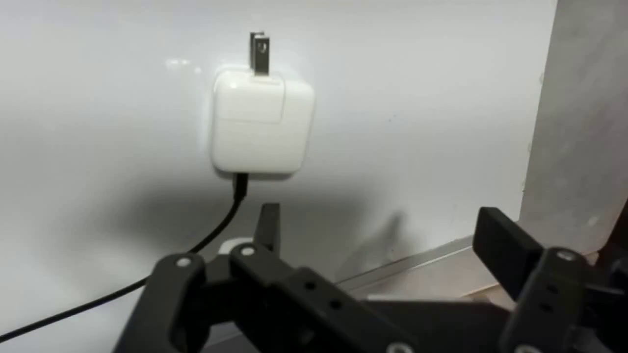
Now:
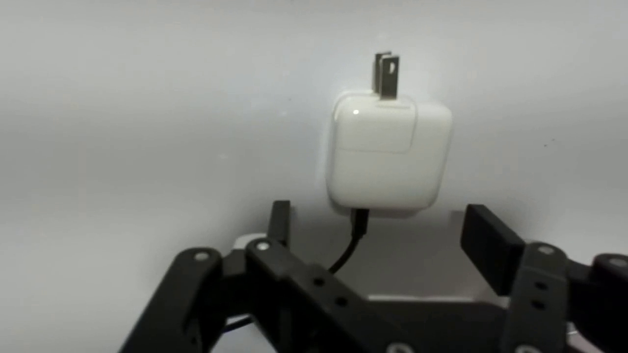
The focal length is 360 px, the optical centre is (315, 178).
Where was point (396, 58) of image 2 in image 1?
[267, 39]
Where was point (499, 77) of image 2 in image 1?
[354, 62]
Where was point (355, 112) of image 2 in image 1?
[232, 85]
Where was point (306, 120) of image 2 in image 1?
[187, 90]
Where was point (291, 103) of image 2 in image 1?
[171, 73]
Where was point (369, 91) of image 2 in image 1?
[245, 66]
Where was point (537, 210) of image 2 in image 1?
[384, 171]
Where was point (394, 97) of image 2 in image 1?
[266, 73]
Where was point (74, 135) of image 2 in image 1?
out of view
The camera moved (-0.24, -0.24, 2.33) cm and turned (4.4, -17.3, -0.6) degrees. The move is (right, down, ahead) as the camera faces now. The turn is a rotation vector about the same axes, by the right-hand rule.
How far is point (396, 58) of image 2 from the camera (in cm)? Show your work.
In image 1: (267, 39)
Lens distortion: small
Without the rotation = (267, 39) rotated by (-4.4, 17.3, 0.6) degrees = (378, 69)
Parallax in x = 378 - 396 = -18 px
Pixels from centre = 378 - 315 = 63 px
Depth = (focal length * move right - pixels from centre * move ahead) / parallax = (360 * (-0.24) - 63 * 2.33) / (-18) = (-86.4 - 146.79) / (-18) = -233.19 / (-18) = 13.0 cm
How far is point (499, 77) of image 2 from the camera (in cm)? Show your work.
In image 1: (354, 62)
Lens distortion: small
Without the rotation = (354, 62) rotated by (-4.4, 17.3, 0.6) degrees = (470, 85)
Parallax in x = 470 - 499 = -29 px
Pixels from centre = 470 - 315 = 155 px
Depth = (focal length * move right - pixels from centre * move ahead) / parallax = (360 * (-0.24) - 155 * 2.33) / (-29) = (-86.4 - 361.15) / (-29) = -447.55 / (-29) = 15.4 cm
